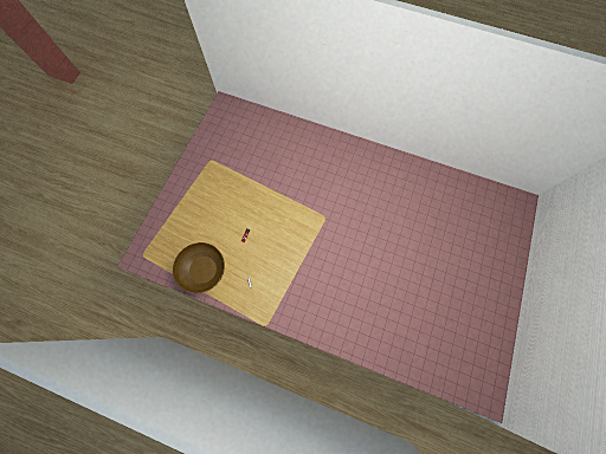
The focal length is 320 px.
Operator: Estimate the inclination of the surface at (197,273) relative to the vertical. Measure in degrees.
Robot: About 89 degrees
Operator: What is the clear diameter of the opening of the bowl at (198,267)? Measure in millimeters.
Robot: About 160 mm
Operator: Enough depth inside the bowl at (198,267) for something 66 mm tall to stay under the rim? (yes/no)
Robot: No
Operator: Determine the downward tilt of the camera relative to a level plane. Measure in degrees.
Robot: About 72 degrees
